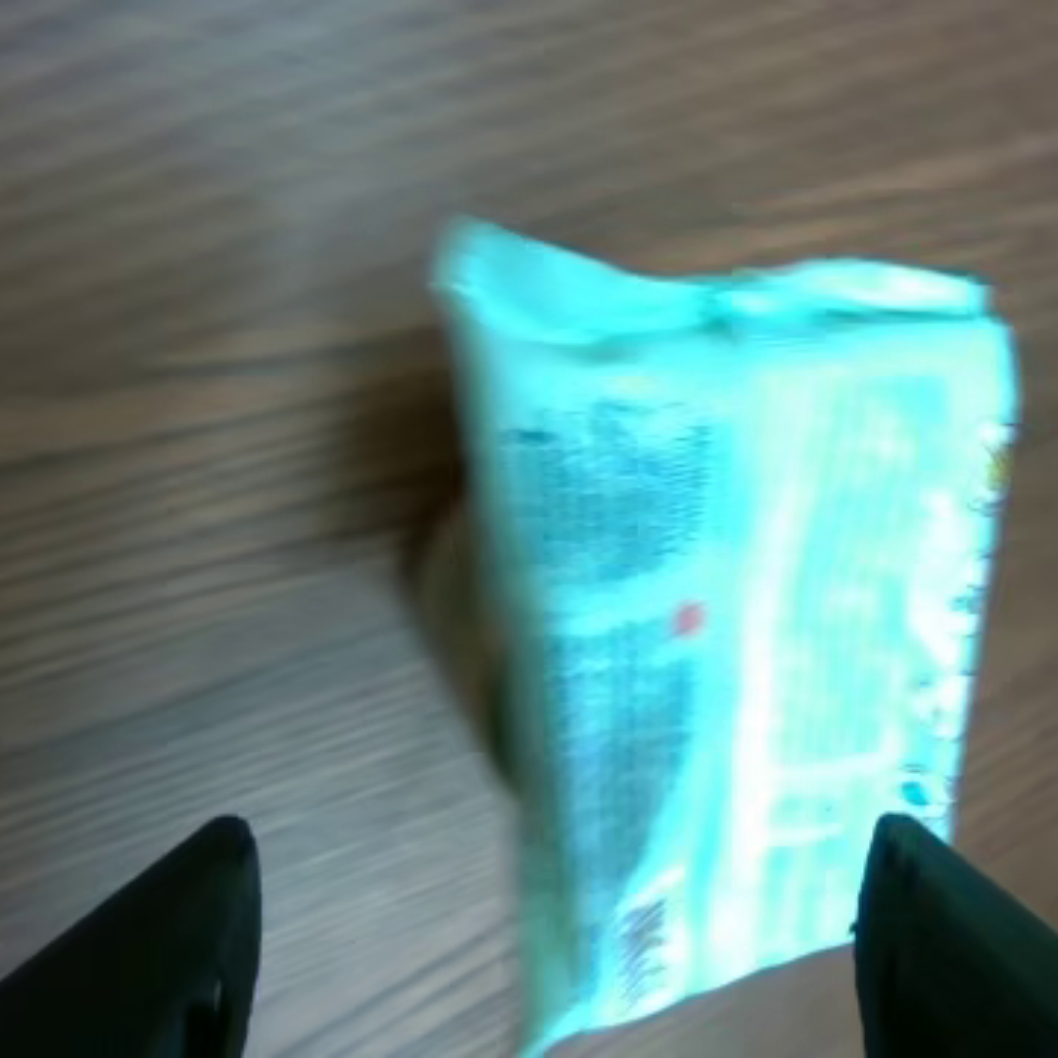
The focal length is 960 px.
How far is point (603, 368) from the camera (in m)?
0.111
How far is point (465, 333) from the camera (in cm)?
11.2
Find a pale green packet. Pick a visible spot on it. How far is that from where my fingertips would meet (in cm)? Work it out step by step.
Where the fingertips would meet: pixel (537, 869), depth ≈ 9.5 cm
Pale green packet: pixel (742, 427), depth ≈ 11.5 cm
Forward = object depth − fingertip depth = 11.5 − 9.5 = 2.0 cm
Right of the fingertips ≈ 2.4 cm
Down from the fingertips ≈ -4.6 cm
Distance = √(forward² + right² + down²) = √(2.0² + 2.4² + (-4.6)²) = 5.6 cm
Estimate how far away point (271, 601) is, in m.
0.216
